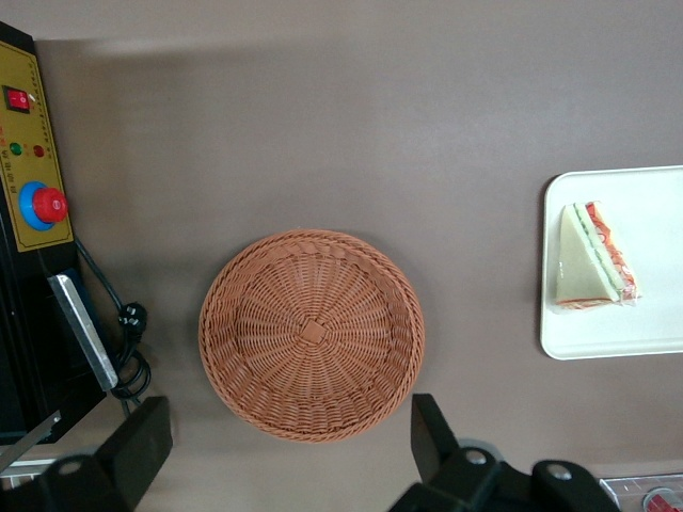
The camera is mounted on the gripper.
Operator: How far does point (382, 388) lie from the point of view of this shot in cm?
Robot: About 57.6 cm.
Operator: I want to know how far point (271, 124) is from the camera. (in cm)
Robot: About 53.9 cm.
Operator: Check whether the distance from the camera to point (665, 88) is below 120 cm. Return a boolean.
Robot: True
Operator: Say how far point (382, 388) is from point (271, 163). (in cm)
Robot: About 34.3 cm.
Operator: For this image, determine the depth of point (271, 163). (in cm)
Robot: About 54.9 cm.
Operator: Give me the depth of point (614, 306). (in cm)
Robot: About 58.7 cm.
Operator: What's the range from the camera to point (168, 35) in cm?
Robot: About 51.8 cm.
